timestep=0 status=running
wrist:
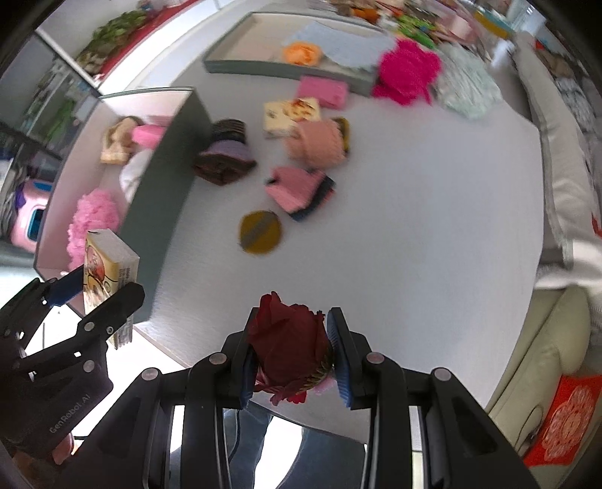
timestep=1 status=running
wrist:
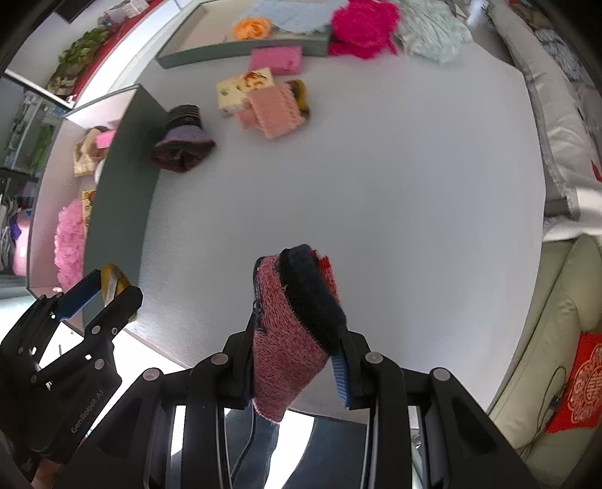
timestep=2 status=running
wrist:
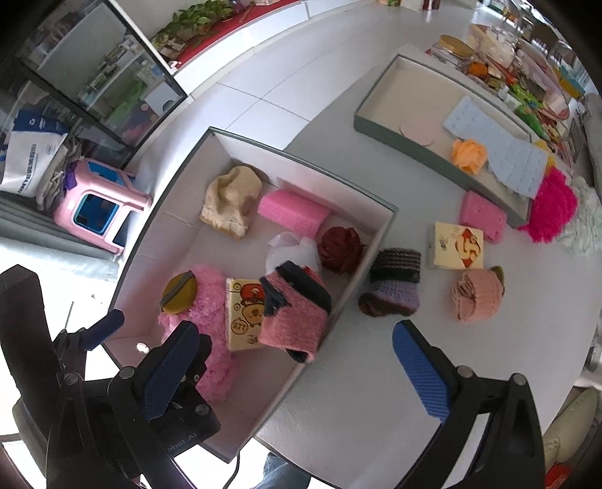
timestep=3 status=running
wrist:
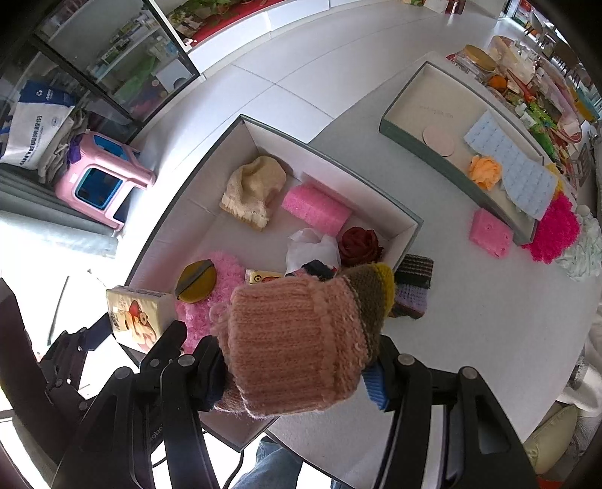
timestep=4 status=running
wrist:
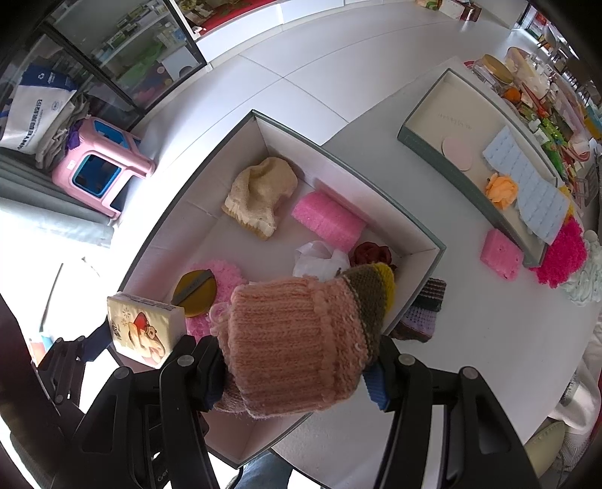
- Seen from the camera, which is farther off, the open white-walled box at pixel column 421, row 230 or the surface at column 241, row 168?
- The surface at column 241, row 168 is the more distant one.
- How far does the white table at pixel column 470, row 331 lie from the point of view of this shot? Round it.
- Its depth is about 9 inches.
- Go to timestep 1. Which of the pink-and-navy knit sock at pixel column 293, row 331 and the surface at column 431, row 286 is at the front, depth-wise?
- The pink-and-navy knit sock at pixel column 293, row 331 sits closer.
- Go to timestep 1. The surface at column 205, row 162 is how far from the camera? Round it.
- The depth is 9 inches.
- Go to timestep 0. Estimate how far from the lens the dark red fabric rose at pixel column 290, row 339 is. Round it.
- I'd say 3 inches.
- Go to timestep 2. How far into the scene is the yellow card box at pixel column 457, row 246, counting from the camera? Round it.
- I'd say 9 inches.
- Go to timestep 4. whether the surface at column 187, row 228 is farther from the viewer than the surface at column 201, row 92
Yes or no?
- no
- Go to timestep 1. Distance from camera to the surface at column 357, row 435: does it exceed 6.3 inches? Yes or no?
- yes
